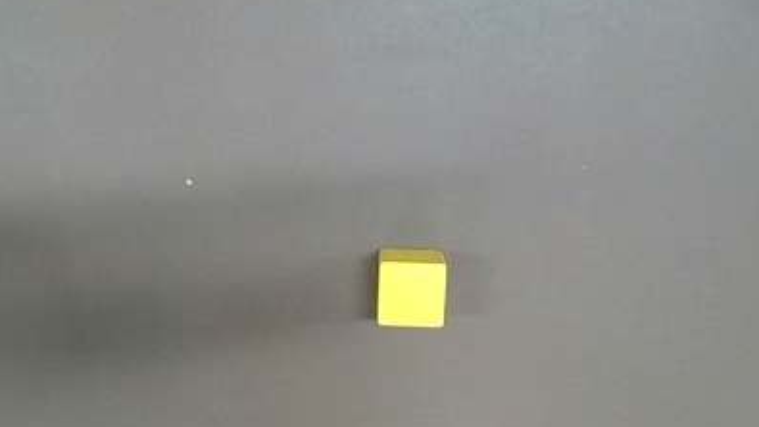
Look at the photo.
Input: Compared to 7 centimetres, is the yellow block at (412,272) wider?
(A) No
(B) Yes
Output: (A) No
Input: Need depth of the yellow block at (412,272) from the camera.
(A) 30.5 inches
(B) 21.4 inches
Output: (B) 21.4 inches
